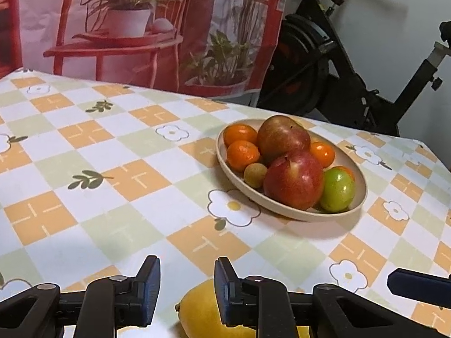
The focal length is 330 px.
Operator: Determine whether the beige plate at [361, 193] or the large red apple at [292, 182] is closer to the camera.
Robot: the large red apple
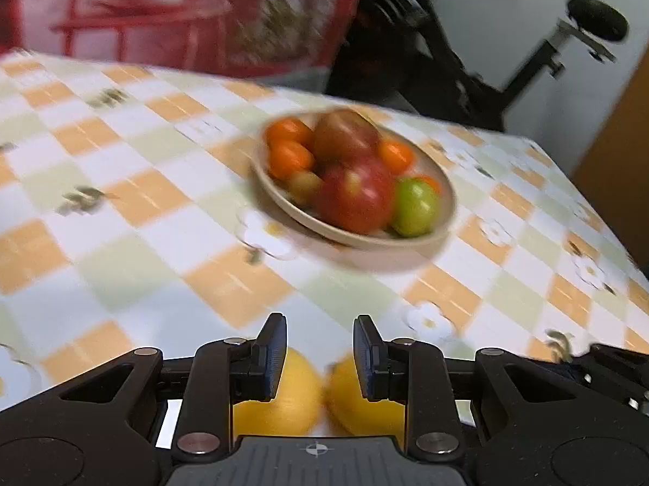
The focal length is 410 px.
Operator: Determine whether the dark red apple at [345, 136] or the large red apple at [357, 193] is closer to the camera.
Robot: the large red apple
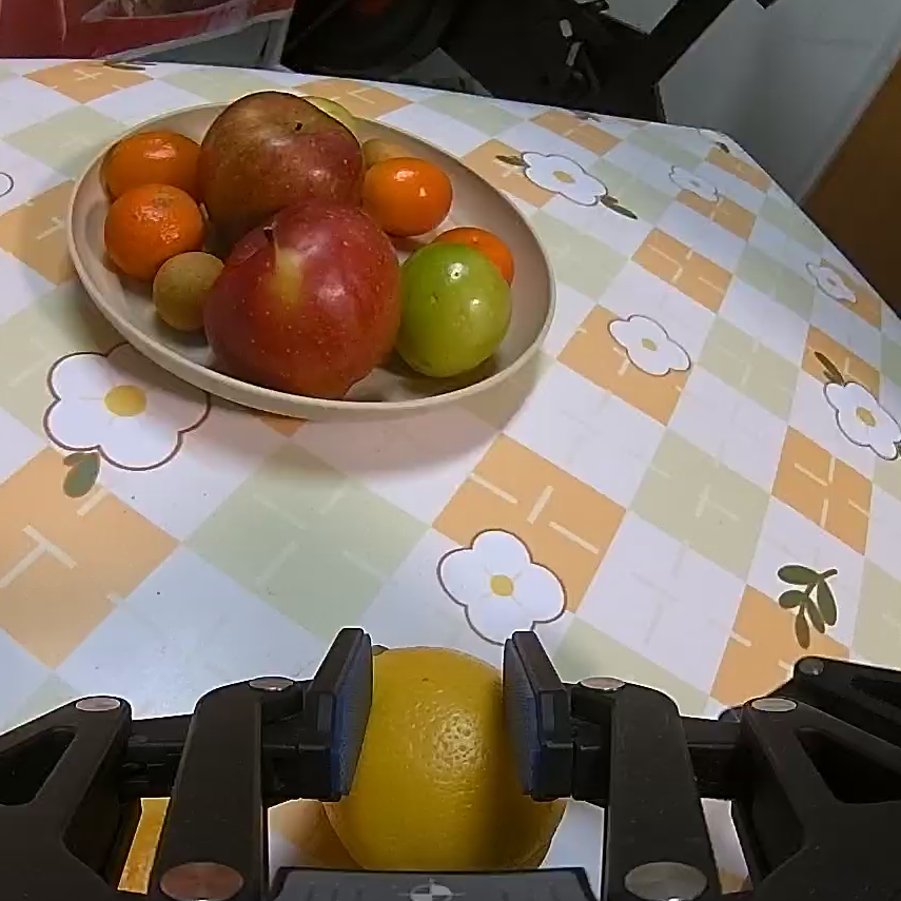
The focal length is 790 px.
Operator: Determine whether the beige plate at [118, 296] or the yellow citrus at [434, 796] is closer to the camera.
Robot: the yellow citrus
